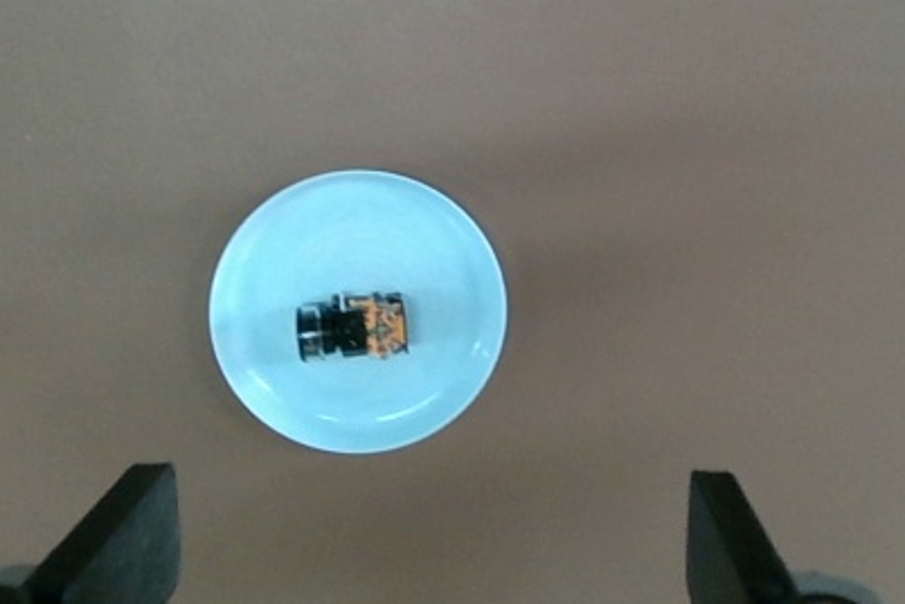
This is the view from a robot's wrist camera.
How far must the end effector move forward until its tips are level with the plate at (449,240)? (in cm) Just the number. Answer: 39.4
